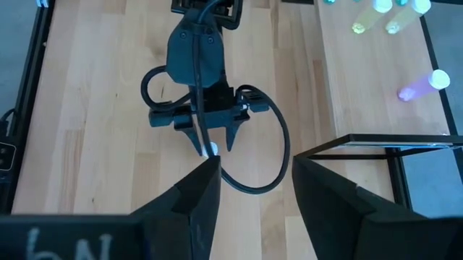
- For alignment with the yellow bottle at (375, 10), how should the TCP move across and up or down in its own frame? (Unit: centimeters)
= right 20.6, up 10.1
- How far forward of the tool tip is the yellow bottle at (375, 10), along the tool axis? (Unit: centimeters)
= 29.0
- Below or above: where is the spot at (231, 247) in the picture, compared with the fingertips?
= Below
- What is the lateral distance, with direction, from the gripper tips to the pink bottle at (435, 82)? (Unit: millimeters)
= right 273
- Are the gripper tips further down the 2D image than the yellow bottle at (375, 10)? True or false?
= True
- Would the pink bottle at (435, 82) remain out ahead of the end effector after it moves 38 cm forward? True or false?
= False
